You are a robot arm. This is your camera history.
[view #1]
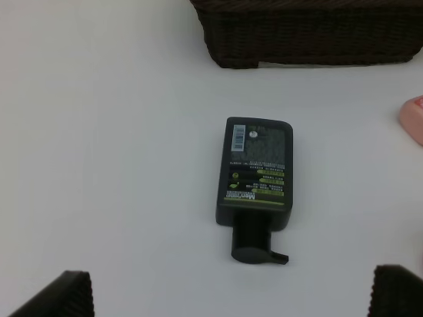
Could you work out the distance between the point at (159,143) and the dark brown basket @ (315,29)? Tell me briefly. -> Close to 19.5 centimetres.
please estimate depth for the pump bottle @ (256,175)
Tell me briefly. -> Somewhere near 40.2 centimetres.
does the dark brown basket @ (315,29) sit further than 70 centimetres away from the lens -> No.
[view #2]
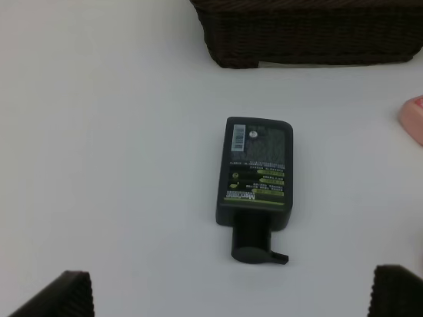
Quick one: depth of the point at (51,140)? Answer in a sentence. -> The depth is 46.2 centimetres.
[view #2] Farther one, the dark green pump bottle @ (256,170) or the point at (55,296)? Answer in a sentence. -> The dark green pump bottle @ (256,170) is farther.
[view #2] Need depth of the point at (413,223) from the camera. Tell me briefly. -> Maybe 41.6 centimetres.
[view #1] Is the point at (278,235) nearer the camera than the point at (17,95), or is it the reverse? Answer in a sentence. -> It looks like the point at (278,235) is nearer.
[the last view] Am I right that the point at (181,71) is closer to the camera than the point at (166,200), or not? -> No.
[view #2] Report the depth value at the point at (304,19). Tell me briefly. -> Around 46.1 centimetres.
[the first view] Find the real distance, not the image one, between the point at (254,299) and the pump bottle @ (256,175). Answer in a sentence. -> The distance is about 10.3 centimetres.
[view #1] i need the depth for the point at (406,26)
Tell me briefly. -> Approximately 48.1 centimetres.
